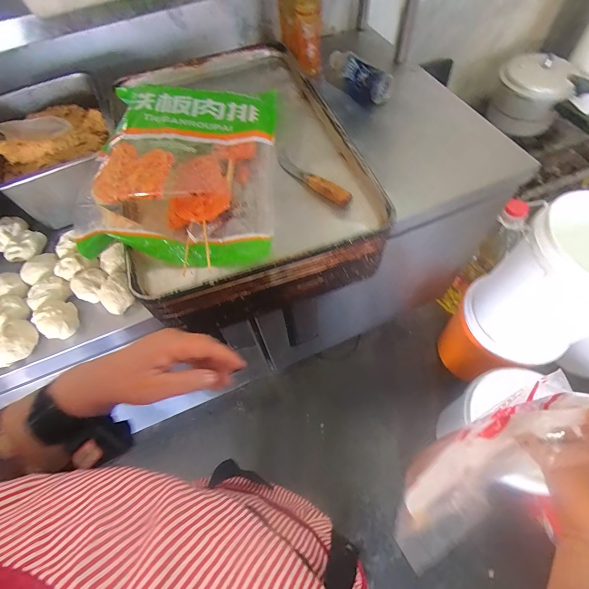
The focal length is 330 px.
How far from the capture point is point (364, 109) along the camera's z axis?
3.098 feet

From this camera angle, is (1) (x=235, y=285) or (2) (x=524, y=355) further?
(2) (x=524, y=355)

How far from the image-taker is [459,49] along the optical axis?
4.619 feet

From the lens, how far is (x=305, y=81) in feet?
2.287

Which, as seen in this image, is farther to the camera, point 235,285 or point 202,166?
point 202,166

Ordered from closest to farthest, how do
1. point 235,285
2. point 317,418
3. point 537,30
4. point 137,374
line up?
point 137,374 < point 235,285 < point 317,418 < point 537,30

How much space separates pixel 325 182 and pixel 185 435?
1.063 metres

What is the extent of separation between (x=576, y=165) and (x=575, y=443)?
5.577ft

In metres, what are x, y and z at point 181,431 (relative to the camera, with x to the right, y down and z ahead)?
(-0.412, 0.500, 1.204)

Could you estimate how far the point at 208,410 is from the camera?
1.250 metres

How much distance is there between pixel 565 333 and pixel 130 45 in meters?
1.323

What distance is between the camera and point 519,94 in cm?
132.3

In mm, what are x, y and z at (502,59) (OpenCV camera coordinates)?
(911, -1030, 1445)

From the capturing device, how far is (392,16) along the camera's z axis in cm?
113.0

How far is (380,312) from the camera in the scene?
117.6 cm

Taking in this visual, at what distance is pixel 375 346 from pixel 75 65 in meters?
1.306

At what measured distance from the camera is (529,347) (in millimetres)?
930

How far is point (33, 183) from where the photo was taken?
0.622 meters

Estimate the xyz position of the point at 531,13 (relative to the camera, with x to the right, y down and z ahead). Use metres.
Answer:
(1.014, -1.203, 1.409)

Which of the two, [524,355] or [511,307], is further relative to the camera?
[524,355]

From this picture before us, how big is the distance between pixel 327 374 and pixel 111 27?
121.6 cm

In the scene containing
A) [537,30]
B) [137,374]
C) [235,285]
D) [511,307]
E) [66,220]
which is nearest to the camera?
[137,374]

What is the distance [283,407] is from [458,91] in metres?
1.614
